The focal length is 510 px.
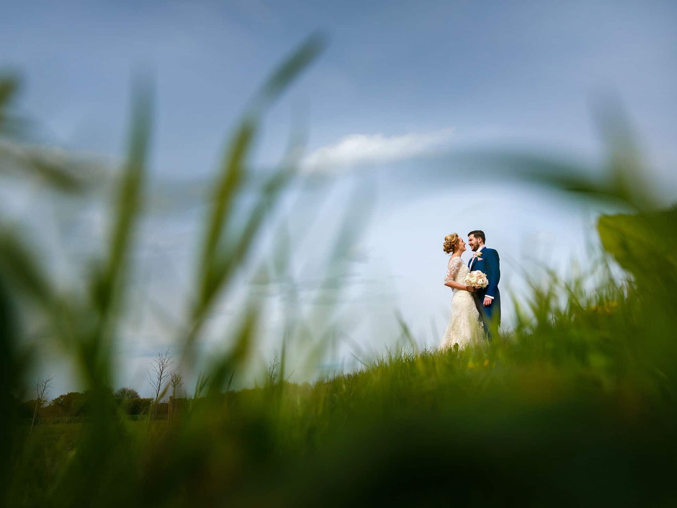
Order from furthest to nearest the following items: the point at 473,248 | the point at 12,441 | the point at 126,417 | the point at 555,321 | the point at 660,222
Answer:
the point at 473,248 → the point at 555,321 → the point at 126,417 → the point at 660,222 → the point at 12,441

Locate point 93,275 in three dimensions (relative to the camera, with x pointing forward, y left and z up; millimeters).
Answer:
(501, 241, -21)

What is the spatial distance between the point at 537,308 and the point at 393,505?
192cm

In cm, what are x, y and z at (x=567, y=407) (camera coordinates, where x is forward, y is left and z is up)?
(63, -28, -19)

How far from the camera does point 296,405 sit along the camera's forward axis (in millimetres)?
949

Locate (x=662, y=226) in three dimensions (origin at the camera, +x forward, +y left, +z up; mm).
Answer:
(620, -394, 33)

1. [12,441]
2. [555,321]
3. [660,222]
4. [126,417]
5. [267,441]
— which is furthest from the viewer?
[555,321]

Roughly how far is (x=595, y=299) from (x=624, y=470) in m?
1.80

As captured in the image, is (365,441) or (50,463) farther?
(50,463)

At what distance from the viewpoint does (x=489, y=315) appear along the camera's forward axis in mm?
8294

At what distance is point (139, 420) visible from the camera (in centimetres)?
94

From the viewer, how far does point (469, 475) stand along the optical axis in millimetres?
503

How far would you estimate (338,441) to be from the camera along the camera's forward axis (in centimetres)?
55

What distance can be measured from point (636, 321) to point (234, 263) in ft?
3.31

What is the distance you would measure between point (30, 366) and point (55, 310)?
6 cm

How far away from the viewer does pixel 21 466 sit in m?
0.55

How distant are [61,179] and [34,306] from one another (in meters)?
0.14

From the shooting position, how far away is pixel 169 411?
31.1 inches

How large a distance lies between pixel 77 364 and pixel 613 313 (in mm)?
1556

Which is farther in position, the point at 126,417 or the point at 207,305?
the point at 126,417

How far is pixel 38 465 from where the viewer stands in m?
0.74

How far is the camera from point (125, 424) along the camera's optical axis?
84cm

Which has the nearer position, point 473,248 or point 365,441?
point 365,441
